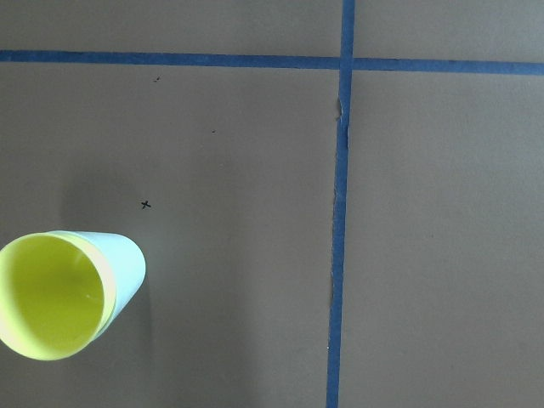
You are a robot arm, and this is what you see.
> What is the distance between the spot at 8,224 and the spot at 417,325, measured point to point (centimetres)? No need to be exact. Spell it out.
Thirty-six centimetres
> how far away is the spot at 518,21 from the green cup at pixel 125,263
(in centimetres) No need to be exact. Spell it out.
Thirty-seven centimetres
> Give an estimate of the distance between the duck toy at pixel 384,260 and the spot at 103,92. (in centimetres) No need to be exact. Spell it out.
Not found
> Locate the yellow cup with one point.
51,297
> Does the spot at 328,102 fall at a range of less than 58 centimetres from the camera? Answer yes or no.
Yes
